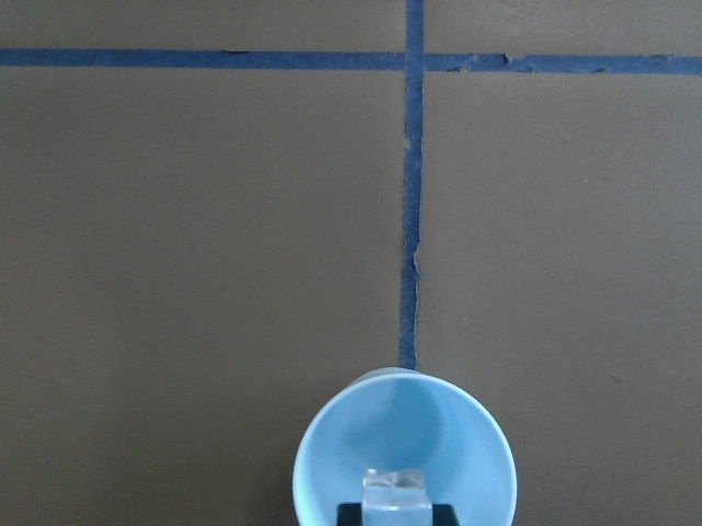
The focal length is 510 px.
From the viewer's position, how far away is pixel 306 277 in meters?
0.26

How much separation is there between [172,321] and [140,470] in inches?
3.05

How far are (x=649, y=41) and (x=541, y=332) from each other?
16.5 centimetres

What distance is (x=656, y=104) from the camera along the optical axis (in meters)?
0.27

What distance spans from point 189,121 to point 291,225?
3.07 inches

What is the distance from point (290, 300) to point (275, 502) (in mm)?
102

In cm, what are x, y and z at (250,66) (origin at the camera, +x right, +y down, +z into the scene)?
(-5.4, -10.4, 27.0)

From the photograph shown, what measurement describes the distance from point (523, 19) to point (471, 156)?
7.9 centimetres

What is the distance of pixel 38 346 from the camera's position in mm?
264

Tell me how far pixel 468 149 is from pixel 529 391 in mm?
129

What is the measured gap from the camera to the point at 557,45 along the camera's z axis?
0.27 meters

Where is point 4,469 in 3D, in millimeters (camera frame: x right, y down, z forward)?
(-180, 108, 261)

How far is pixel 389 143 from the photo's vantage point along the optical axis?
267 millimetres

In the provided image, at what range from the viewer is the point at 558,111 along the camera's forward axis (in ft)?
0.87

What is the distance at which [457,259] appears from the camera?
263mm

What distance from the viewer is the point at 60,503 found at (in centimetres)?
25.9

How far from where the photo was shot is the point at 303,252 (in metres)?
0.26

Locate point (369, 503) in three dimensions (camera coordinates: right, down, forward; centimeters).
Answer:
(0.5, 7.2, 15.1)
